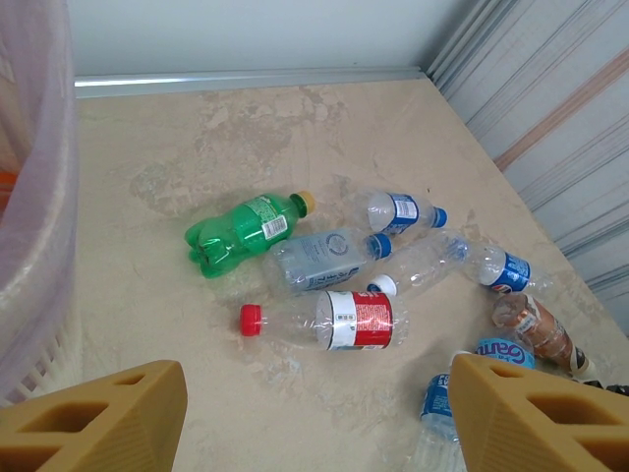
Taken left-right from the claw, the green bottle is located 88 mm left.
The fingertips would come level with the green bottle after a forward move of 278 mm.
